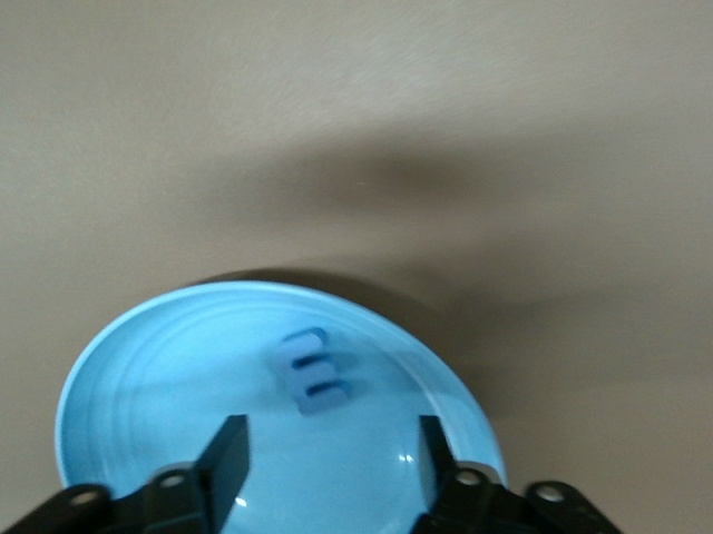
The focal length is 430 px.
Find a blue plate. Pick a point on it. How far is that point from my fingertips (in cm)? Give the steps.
Where the fingertips would meet: pixel (332, 434), depth ≈ 16.4 cm
Blue plate: pixel (184, 362), depth ≈ 19.3 cm
Ahead = object depth - fingertip depth = 19.3 - 16.4 = 2.9 cm
Right of the fingertips ≈ -6.8 cm
Down from the fingertips ≈ -2.2 cm
Straight-line distance = √(ahead² + right² + down²) = √(2.9² + (-6.8)² + (-2.2)²) = 7.7 cm
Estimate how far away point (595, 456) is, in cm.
20.0
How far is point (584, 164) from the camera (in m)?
0.16
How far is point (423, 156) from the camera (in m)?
0.17
